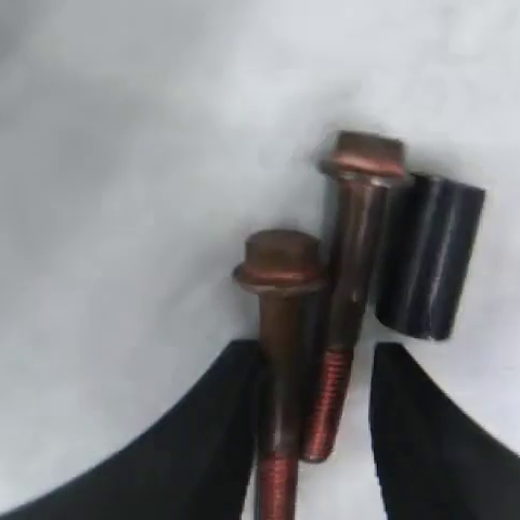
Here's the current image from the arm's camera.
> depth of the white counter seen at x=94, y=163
~97 mm
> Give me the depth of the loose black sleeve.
~105 mm
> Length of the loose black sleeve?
~32 mm
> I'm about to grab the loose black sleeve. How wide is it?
~16 mm
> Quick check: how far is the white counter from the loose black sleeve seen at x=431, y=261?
~66 mm
